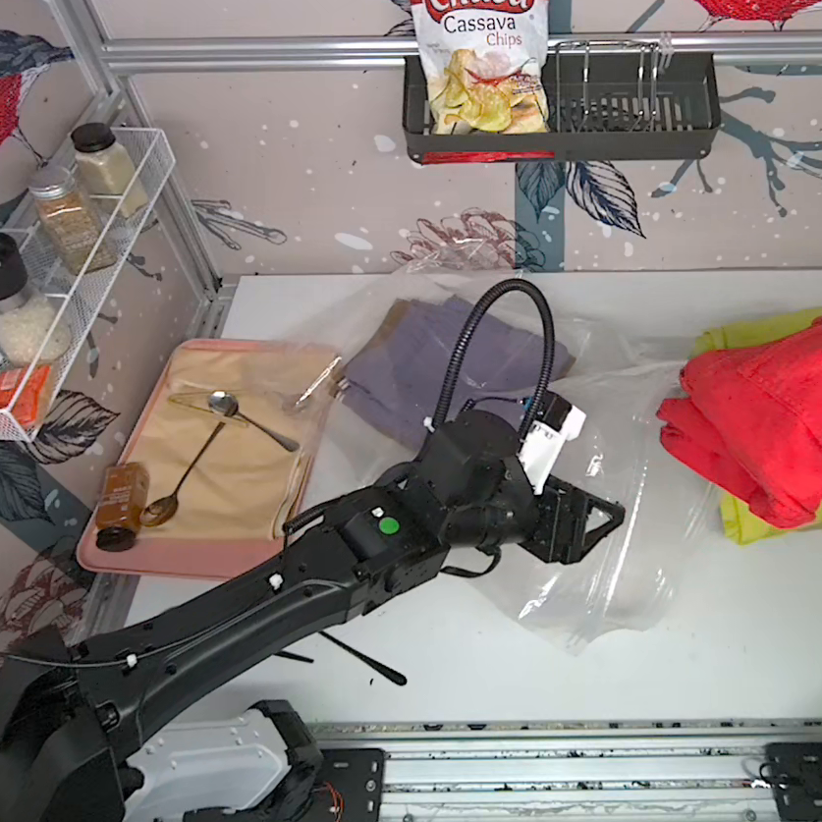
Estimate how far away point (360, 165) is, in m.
1.133
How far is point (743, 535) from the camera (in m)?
0.847
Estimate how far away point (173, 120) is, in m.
1.056
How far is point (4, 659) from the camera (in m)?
0.432
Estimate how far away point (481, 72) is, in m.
0.860
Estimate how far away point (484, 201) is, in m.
1.198
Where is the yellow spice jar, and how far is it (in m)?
(102, 168), 0.818 m
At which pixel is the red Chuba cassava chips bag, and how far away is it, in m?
(481, 6), 0.839 m
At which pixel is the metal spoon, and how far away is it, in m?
(162, 509), 0.938 m
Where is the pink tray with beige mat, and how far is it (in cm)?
(222, 438), 102.7 cm
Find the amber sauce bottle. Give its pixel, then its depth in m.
(125, 499), 0.919 m
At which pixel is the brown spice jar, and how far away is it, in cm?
(70, 222), 75.4 cm
